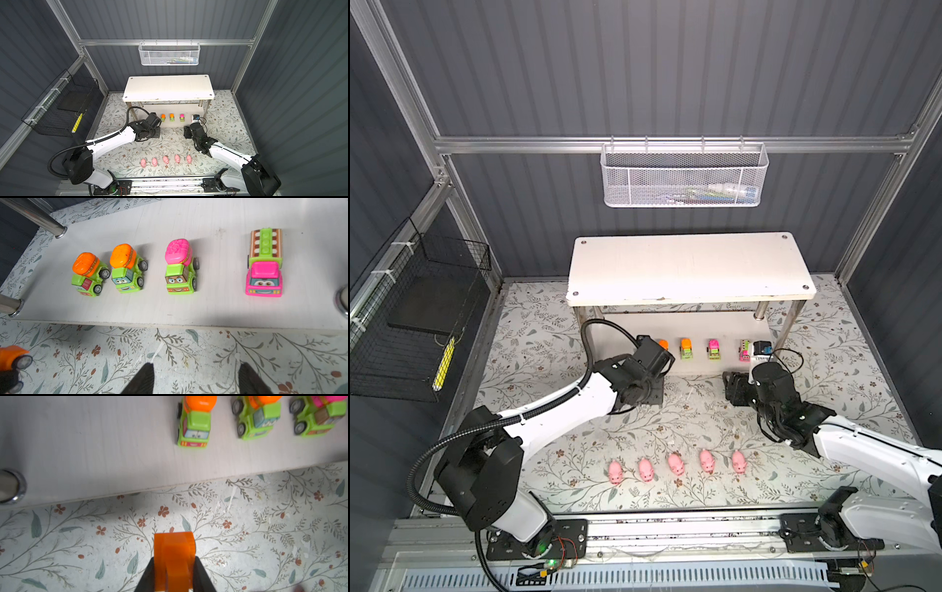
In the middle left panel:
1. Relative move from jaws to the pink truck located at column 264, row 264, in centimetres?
right 5.6; up 4.6; forward 5.2
